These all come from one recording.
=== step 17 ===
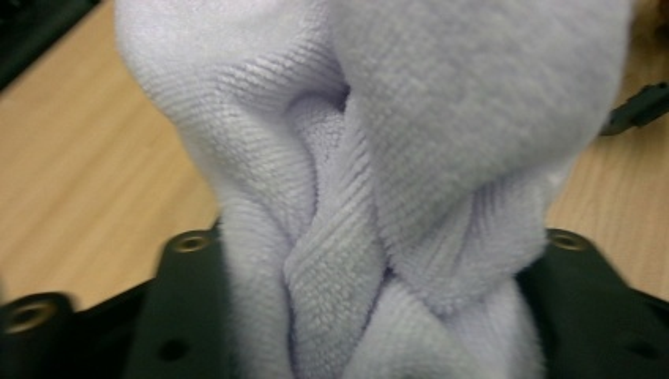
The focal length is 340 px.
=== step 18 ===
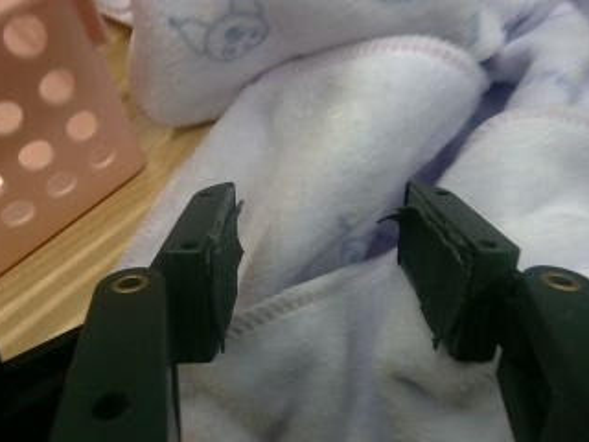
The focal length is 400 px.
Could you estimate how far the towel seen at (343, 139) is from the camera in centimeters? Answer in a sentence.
The depth is 11.3 cm.
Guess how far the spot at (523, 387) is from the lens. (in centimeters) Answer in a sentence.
It's 6.9 cm away.
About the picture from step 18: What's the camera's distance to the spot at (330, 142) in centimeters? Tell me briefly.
About 11.3 cm from the camera.
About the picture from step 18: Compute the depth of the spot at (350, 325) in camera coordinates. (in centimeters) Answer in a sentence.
It's about 9.5 cm away.
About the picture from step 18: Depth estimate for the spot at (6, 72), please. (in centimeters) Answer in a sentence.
The depth is 9.0 cm.
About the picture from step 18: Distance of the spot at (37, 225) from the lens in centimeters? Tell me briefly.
Maybe 13.2 cm.
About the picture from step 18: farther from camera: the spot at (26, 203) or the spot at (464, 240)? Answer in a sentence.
The spot at (26, 203) sits farther back.
